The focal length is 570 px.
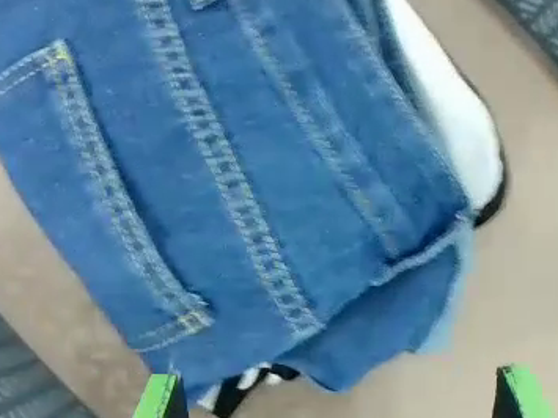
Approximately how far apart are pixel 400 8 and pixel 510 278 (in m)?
0.196

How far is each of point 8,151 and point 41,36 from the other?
0.050 metres

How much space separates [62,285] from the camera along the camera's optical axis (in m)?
0.333

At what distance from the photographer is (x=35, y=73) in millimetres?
217

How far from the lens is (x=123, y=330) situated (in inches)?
9.24

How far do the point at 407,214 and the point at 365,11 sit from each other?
0.092 meters

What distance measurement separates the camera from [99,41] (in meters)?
0.221

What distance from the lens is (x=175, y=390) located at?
128 millimetres

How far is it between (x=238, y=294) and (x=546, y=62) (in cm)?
29.4

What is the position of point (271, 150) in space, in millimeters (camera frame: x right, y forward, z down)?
(-3, 230, -24)

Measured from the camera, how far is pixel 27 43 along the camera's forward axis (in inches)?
8.53

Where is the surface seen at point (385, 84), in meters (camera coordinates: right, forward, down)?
(0.045, 0.233, -0.053)

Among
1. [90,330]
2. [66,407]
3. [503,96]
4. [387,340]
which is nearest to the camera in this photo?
[387,340]

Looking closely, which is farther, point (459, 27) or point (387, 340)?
point (459, 27)

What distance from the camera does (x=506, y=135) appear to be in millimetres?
365

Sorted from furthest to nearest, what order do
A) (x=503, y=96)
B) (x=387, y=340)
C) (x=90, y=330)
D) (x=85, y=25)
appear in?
(x=503, y=96), (x=90, y=330), (x=387, y=340), (x=85, y=25)

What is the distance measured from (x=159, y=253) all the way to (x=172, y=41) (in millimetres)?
88

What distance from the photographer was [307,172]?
230mm

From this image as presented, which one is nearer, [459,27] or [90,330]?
[90,330]

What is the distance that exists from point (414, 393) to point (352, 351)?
122mm

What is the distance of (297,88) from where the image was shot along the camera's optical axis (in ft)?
0.761

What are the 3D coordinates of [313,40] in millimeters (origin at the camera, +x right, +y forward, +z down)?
(14, 232, -71)
